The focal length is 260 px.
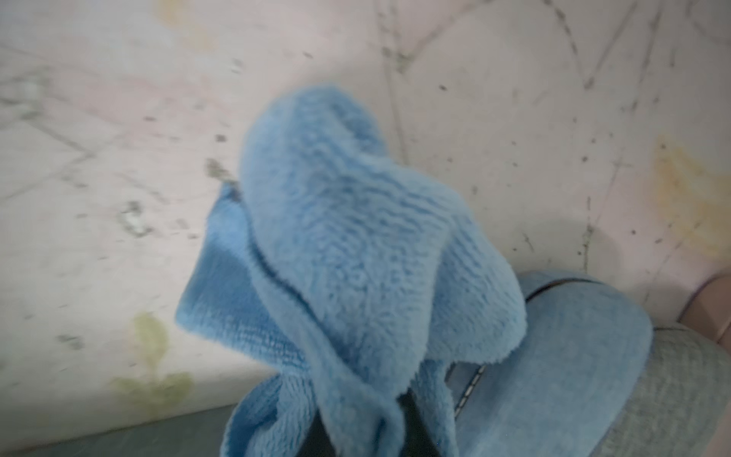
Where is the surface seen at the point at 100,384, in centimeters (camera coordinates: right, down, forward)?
(-12.6, 7.1, 12.3)

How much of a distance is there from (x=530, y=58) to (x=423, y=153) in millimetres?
49

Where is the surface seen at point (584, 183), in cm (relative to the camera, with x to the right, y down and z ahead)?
(9.7, -1.7, 11.1)

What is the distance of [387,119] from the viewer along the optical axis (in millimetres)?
96

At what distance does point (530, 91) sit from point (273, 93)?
0.096 m

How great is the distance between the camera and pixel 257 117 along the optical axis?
3.57 inches

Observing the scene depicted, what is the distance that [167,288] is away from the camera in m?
0.111

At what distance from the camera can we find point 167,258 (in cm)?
10.6

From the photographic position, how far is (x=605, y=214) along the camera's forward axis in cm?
11.7

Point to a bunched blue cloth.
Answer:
[355,237]

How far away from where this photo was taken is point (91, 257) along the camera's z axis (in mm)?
104

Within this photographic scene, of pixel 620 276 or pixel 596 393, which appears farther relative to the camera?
pixel 620 276

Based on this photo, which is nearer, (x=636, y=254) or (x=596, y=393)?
(x=596, y=393)

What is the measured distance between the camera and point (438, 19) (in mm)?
87

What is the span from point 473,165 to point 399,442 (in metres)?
0.091

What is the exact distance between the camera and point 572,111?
0.101 meters

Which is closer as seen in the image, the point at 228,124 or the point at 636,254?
the point at 228,124

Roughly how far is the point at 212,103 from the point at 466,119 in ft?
0.306
